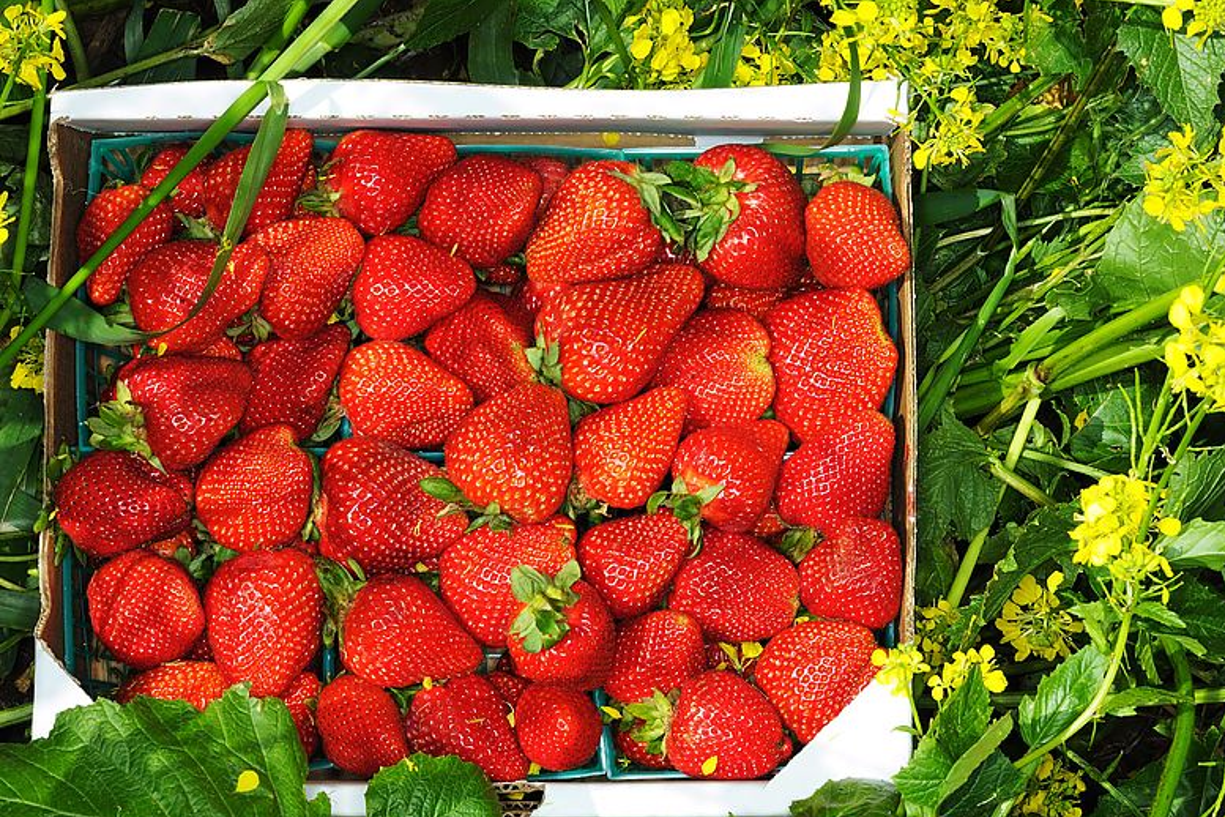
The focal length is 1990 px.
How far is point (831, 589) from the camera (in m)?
0.738
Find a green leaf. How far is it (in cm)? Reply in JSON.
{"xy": [432, 803], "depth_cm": 68.0}
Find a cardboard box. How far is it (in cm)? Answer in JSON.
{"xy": [513, 123], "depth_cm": 75.3}
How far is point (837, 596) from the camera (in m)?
0.738
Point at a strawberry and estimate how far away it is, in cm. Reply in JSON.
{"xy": [617, 330], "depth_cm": 72.2}
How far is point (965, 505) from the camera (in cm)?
77.2
